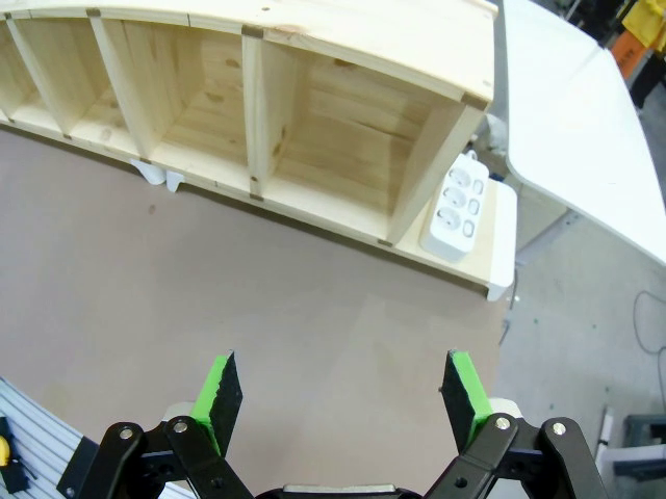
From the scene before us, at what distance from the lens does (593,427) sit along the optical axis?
1.410 meters

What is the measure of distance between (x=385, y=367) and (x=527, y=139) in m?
0.639

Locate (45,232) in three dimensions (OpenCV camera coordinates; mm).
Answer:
(-484, -44, 501)

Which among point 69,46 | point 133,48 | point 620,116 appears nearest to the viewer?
point 133,48

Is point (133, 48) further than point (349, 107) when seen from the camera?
No

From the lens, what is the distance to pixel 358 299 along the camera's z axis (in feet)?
1.783

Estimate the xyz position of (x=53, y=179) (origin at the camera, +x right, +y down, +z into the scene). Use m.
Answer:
(-0.509, -0.143, 0.540)

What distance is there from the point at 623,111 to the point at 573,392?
1.271 meters

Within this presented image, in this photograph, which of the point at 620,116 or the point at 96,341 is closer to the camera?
the point at 96,341

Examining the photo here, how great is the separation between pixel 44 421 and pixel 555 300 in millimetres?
2000

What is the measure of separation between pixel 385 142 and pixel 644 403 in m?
2.182

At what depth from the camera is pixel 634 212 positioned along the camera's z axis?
0.775 meters

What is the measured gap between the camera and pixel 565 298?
1660 millimetres

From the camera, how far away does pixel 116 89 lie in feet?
1.233

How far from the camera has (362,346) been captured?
51.8 cm

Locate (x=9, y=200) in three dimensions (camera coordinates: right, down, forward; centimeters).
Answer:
(-60.5, -10.9, 51.0)

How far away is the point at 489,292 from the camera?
562 mm

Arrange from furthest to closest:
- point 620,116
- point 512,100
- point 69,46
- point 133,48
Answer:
1. point 620,116
2. point 512,100
3. point 69,46
4. point 133,48

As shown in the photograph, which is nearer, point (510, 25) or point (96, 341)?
point (96, 341)

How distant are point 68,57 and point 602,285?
237.9cm

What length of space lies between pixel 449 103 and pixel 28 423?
2.802ft

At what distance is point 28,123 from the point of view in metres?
0.502

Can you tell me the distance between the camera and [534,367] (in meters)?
1.491
